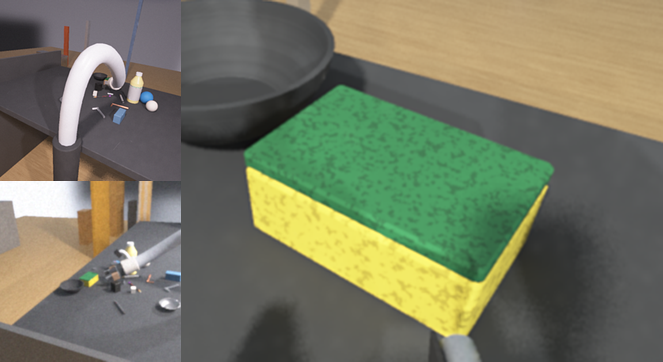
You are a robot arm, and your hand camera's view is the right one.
Note to self: check how much farther the bowl seen at (x=211, y=67) is from the camera than the point at (x=468, y=298). Reply in plain English.
Answer:
Depth-wise, the bowl seen at (x=211, y=67) exceeds the point at (x=468, y=298) by 11.0 cm.
Need depth of the sponge seen at (x=397, y=203) from the camera. Reply in plain English.
Answer:
In camera coordinates, the sponge seen at (x=397, y=203) has a depth of 14.4 cm.
Which sits in front relative to the camera, the point at (x=456, y=82) or the point at (x=249, y=331)? Reply in plain English.
Answer:
Looking at the point at (x=456, y=82) and the point at (x=249, y=331), what sits nearer the lens is the point at (x=249, y=331).
Tell me the distance from the viewpoint to the point at (x=219, y=356). Reply in plain English.
Answer:
Relative to the camera, the point at (x=219, y=356) sits at a depth of 13.6 cm.
How far off is the point at (x=623, y=126) from whoever took this picture? Reply in plain English.
Answer:
In camera coordinates, the point at (x=623, y=126) has a depth of 158.6 cm.
Taking the point at (x=409, y=130) as the reference, how far behind it is the point at (x=526, y=72) in depth? Reply in plain English.
Answer:
Seen from the camera, the point at (x=526, y=72) lies further off than the point at (x=409, y=130) by about 161.8 cm.
